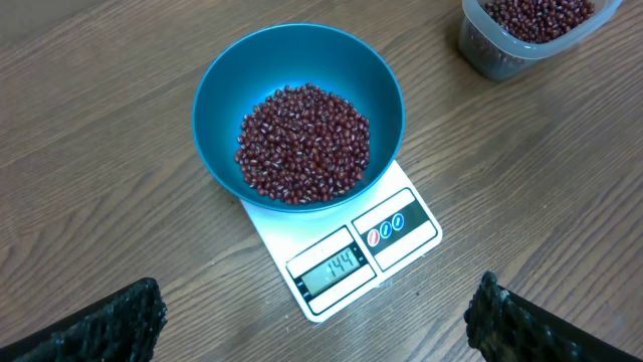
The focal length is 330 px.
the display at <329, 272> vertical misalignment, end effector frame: 13.7 cm down
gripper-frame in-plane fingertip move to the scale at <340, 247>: 1.7 cm to the right, 11.9 cm down
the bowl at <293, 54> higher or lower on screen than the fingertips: higher
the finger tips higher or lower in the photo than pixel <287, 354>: higher
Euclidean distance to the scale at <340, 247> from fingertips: 21.5 cm
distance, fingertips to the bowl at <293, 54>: 26.4 cm
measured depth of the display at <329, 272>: 30.4 cm
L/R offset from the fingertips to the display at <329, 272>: 0.6 cm to the right
